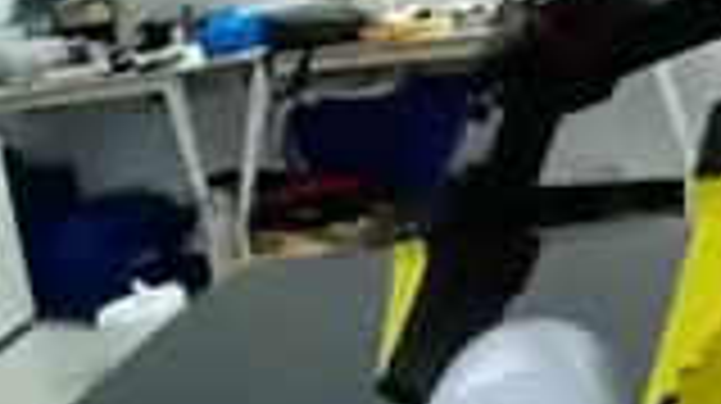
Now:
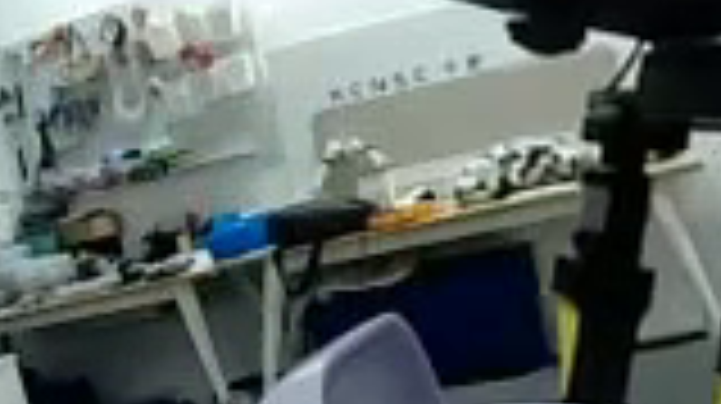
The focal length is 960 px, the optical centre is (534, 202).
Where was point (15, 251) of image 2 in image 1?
[10, 32]
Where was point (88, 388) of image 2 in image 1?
[69, 173]
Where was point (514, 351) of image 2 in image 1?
hidden
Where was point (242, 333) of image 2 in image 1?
[225, 127]
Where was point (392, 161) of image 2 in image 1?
out of view
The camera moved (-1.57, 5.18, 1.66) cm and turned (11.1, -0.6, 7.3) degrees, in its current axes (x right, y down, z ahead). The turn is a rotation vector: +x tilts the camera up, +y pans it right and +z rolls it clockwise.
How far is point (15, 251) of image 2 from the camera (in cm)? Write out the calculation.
In image 1: (10, 32)
Lens distortion: too large to triangulate
Depth by eye ≈ 305.5 cm
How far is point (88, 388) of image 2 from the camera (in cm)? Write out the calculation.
In image 1: (69, 173)
Lens distortion: too large to triangulate
Depth by eye ≈ 297.8 cm
